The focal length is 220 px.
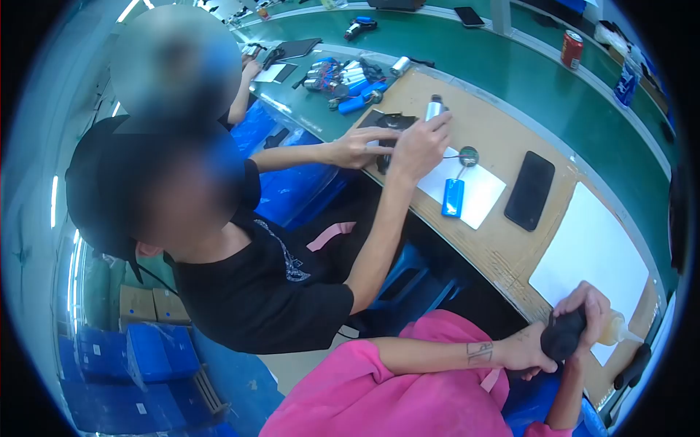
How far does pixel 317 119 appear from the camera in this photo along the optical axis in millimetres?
591

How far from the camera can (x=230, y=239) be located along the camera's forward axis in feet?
1.150

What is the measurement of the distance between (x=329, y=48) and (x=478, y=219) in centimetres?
78.3

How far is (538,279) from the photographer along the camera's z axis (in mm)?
259

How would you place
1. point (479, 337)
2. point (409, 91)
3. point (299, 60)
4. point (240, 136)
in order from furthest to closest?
point (240, 136) → point (299, 60) → point (409, 91) → point (479, 337)

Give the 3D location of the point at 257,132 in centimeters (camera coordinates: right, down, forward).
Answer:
(-39.5, -38.8, 90.8)

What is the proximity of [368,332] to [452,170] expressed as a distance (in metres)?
0.809

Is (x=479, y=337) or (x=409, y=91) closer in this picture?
(x=479, y=337)

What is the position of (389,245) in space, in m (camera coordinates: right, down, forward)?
(0.074, 0.046, 0.365)

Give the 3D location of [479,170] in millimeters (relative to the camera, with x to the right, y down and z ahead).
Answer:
(248, -87, 352)

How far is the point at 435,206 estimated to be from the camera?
0.380 m

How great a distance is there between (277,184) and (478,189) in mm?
589

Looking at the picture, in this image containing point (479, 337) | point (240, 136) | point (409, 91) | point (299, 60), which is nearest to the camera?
point (479, 337)

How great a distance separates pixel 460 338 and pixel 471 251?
0.650 ft

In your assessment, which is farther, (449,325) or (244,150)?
(244,150)

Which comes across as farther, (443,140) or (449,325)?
(449,325)

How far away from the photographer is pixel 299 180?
2.370ft

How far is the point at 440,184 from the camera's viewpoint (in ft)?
1.248

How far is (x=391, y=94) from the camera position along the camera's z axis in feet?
1.579

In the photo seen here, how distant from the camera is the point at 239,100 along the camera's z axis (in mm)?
775

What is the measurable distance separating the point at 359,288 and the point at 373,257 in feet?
0.201

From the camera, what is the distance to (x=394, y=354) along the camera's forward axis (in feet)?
0.939

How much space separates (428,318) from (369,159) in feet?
1.212
